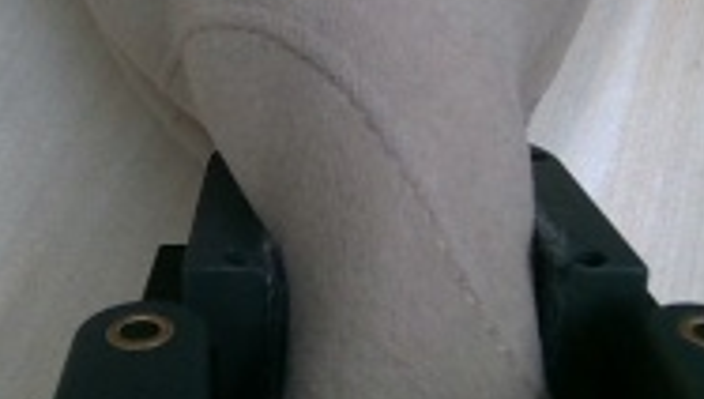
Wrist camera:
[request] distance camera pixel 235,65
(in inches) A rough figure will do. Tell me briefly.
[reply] I'd estimate 3 in.
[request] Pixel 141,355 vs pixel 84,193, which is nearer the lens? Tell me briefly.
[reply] Pretty sure it's pixel 141,355.
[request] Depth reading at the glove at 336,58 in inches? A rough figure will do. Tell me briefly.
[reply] The glove at 336,58 sits about 3 in away.
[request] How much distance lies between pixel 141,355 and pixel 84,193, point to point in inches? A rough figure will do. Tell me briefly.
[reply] ~3 in
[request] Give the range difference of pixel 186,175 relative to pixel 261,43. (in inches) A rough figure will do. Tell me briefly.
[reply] By about 2 in.
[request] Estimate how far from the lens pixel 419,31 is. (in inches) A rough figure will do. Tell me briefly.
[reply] It's 3 in away.
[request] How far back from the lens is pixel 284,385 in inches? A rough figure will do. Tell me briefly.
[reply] Pixel 284,385 sits about 3 in away.
